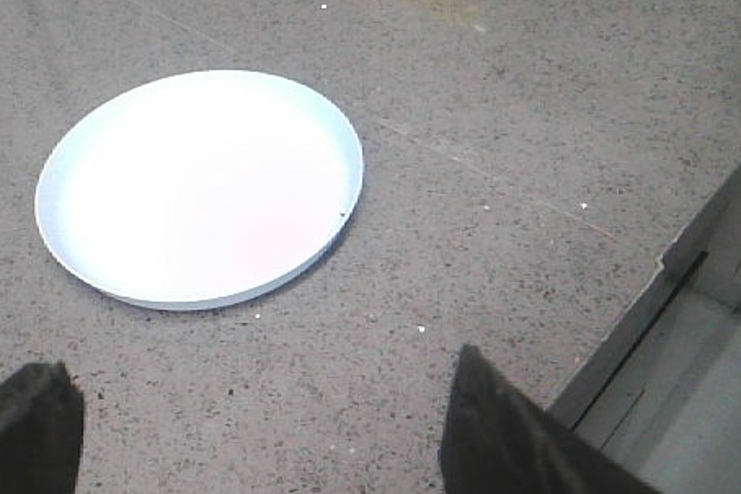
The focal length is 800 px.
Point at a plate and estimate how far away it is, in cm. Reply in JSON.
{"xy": [204, 186], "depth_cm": 46.1}
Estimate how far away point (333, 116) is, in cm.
46.9
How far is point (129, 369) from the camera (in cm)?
38.4
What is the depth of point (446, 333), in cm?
37.7
